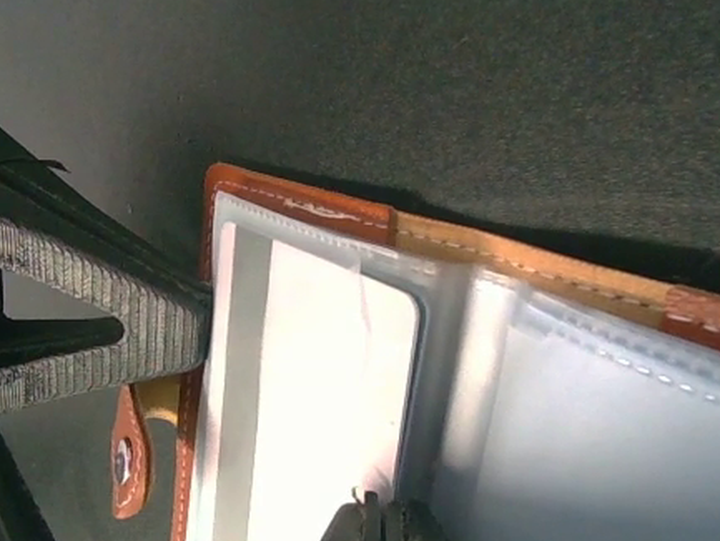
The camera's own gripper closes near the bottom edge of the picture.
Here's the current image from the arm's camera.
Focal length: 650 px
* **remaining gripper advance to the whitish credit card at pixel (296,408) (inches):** 1.1
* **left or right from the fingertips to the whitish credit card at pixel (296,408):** left
